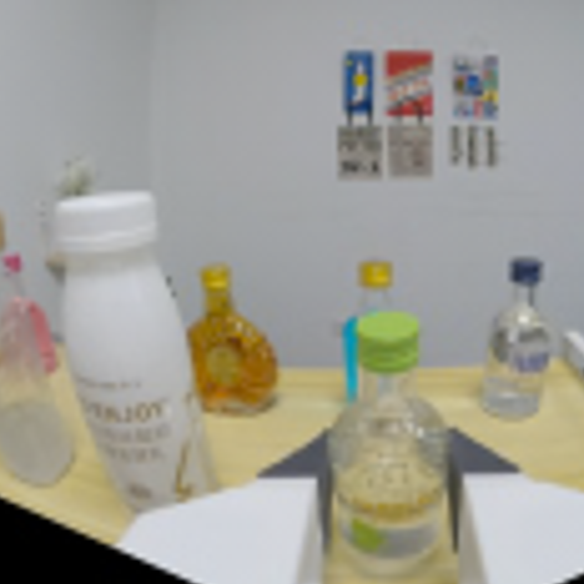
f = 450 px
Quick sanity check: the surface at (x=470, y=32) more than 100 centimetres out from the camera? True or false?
true
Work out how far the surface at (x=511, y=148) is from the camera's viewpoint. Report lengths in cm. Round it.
169 centimetres
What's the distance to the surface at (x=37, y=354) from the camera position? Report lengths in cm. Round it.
21 centimetres
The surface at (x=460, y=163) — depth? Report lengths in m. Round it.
1.76 metres
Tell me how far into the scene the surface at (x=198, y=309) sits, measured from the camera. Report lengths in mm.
2206 millimetres
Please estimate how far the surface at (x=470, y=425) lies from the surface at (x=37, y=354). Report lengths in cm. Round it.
25 centimetres
